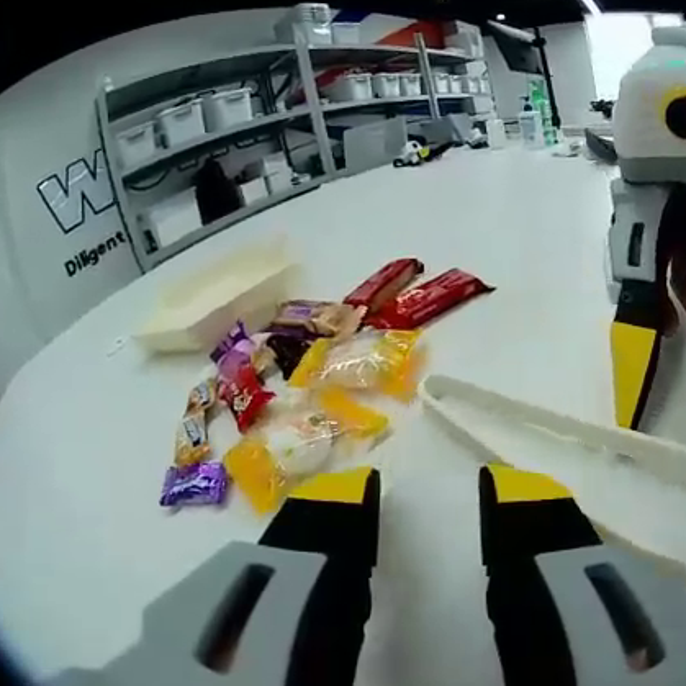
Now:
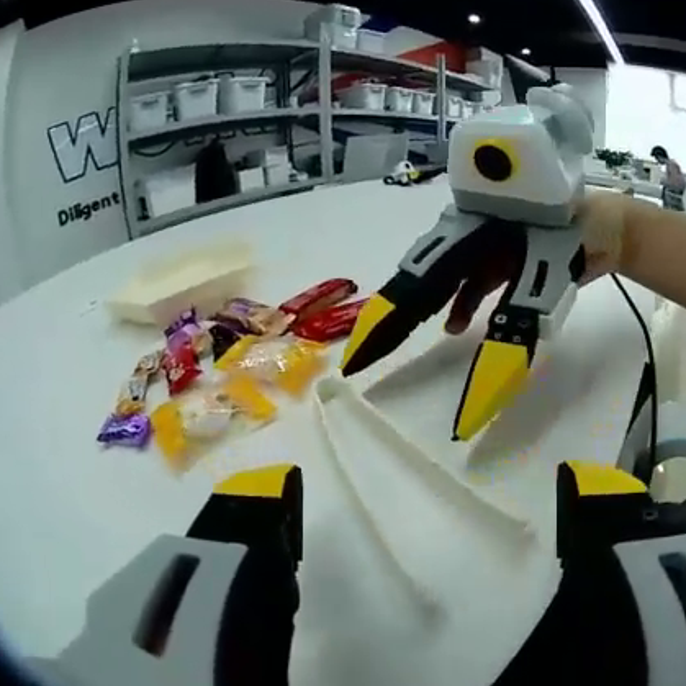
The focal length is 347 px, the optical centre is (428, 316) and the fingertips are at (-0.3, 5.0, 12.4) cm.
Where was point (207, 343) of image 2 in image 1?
[268, 358]
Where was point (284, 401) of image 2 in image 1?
[390, 408]
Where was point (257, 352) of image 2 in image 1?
[342, 356]
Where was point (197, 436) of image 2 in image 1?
[297, 475]
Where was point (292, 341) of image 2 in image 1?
[379, 335]
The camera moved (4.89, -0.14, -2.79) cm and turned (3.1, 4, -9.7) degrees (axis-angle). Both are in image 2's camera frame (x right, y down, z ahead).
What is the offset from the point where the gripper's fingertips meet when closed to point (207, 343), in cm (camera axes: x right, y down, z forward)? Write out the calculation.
In image 1: (268, 358)
Lens distortion: too large to triangulate
Depth by eye ≈ 22.7 cm
Right of the camera ≈ -17.1 cm
Down from the camera ≈ 2.0 cm
Offset = (right, down, depth) − fingertips = (-17.1, 2.0, 22.7) − (-0.3, 5.0, 12.4) = (-16.8, -3.0, 10.3) cm
Between the fingers? no
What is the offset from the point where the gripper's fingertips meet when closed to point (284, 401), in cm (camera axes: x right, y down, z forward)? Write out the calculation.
In image 1: (390, 408)
Lens distortion: too large to triangulate
Depth by eye ≈ 19.0 cm
Right of the camera ≈ -8.7 cm
Down from the camera ≈ 5.1 cm
Offset = (right, down, depth) − fingertips = (-8.7, 5.1, 19.0) − (-0.3, 5.0, 12.4) = (-8.4, 0.1, 6.6) cm
Between the fingers? no
